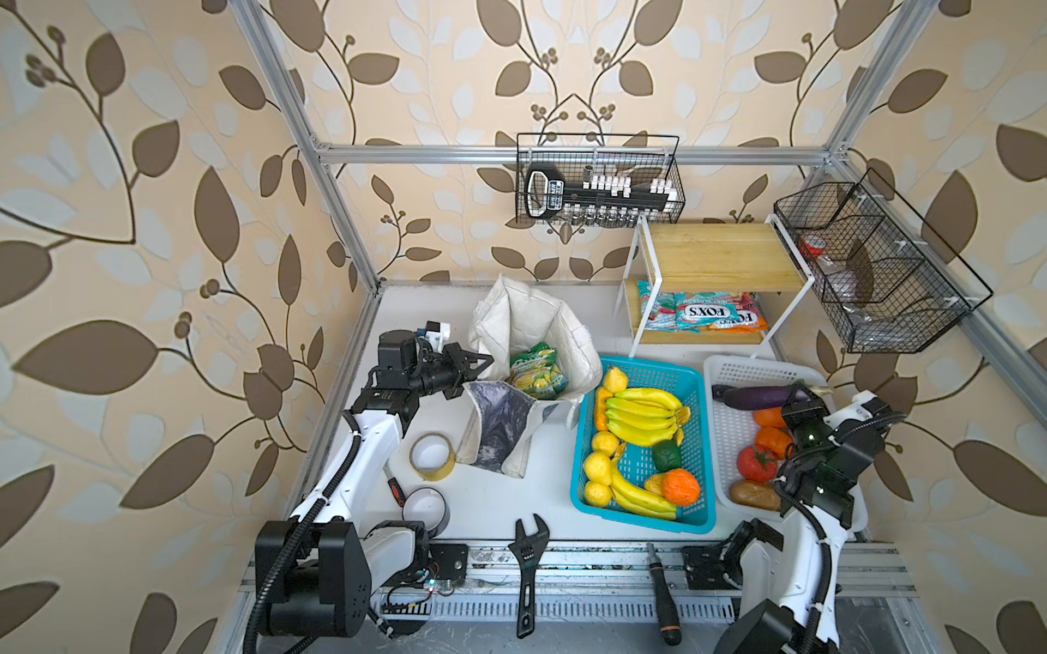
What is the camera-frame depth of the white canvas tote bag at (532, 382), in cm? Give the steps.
Actual size ≈ 40.2 cm
Opposite edges: (522, 473), (541, 290)
Size in pixels = √((541 - 522)² + (473 - 290)²) = 184 px
Focal length ≈ 400 px
Depth = focal length × actual size / size in pixels = 400 × 40.2 / 184 = 87.4 cm
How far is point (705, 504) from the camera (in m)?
0.739
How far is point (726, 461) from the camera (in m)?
0.886
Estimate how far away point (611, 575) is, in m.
0.750
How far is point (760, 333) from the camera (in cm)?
90.3
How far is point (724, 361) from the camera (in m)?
0.937
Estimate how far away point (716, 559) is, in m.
0.760
